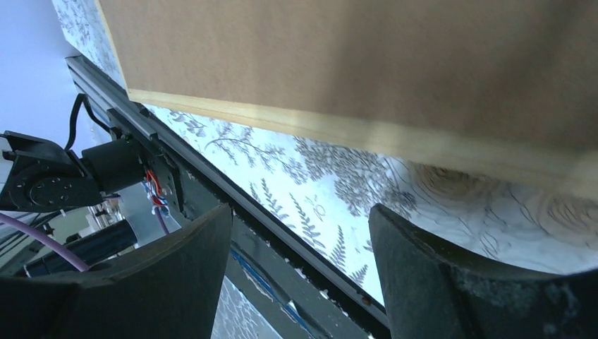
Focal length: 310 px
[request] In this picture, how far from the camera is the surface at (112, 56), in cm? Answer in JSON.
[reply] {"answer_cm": 36.3}
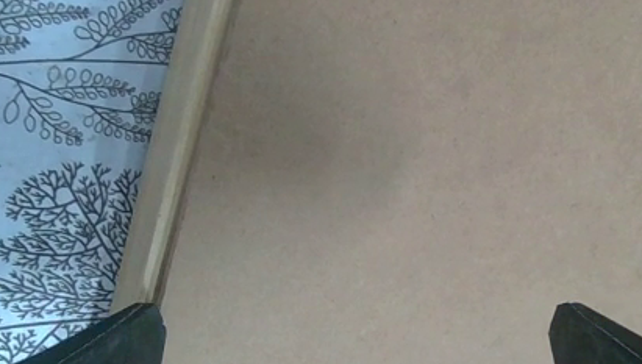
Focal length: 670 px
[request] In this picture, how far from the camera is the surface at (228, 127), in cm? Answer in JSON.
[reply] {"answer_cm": 16.1}
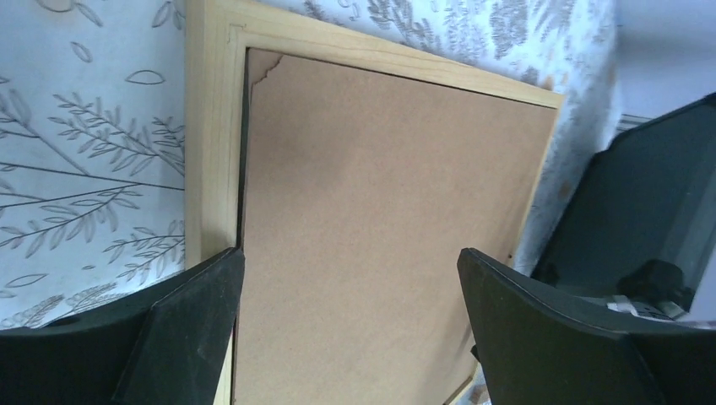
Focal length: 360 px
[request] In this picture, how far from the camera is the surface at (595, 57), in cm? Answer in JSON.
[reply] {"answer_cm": 50.0}
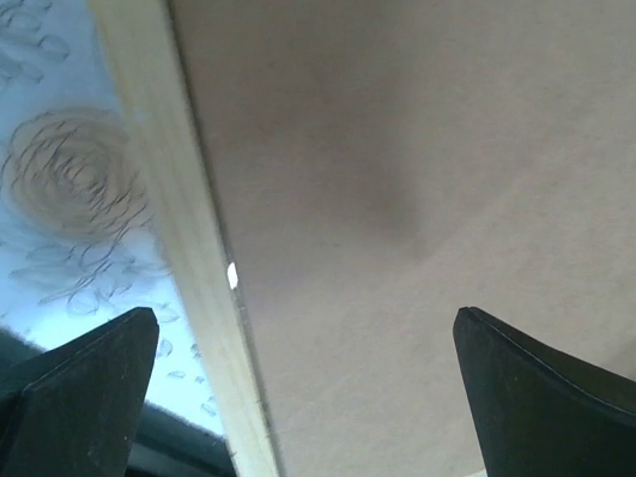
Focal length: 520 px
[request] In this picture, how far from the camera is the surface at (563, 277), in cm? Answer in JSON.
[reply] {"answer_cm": 19.8}
